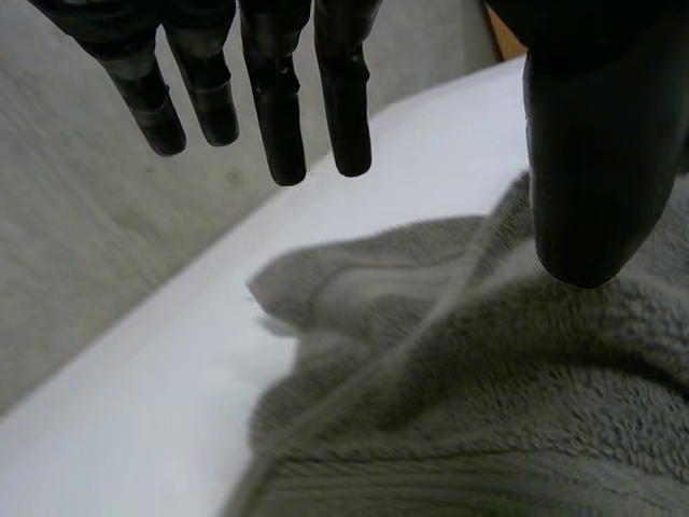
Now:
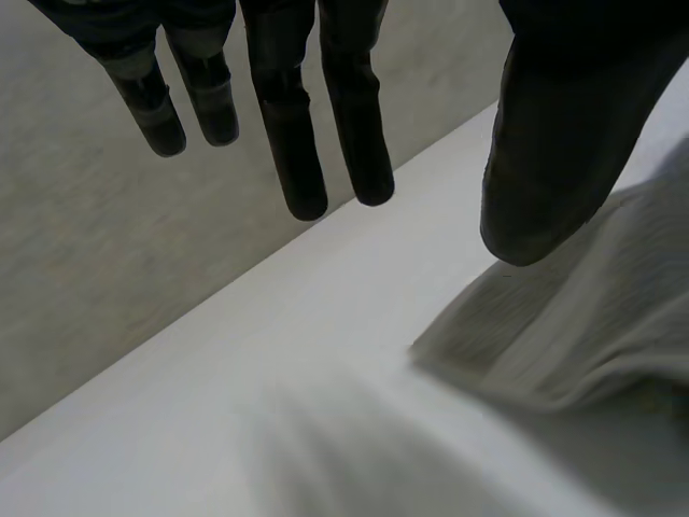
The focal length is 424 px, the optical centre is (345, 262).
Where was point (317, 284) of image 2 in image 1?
[183, 336]
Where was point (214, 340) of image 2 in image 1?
[60, 425]
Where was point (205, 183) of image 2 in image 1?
[40, 235]
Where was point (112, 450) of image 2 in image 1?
out of view
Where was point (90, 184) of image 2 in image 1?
out of view
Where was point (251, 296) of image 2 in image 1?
[110, 361]
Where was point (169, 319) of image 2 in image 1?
[7, 405]
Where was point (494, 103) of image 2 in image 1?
hidden
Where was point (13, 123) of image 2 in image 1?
out of view
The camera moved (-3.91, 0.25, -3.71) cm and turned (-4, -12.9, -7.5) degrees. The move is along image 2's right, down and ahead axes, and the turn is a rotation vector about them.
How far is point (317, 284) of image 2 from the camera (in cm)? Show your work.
Same point in image 1: (183, 336)
Lens distortion: small
Without the rotation = (183, 336) rotated by (4, 12.9, 7.5) degrees = (280, 288)
Shift in x = 280 - 317 = -37 px
Pixels from centre = 280 - 345 = -65 px
Depth = (focal length * move right - pixels from centre * move ahead) / shift = (424 * (-3.91) - (-65) * (-3.71)) / (-37) = (-1657.84 - 241.15) / (-37) = -1898.99 / (-37) = 51.3 cm
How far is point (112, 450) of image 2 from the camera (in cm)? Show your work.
Same point in image 1: out of view, so can't triangulate
Depth by eye: about 39.5 cm
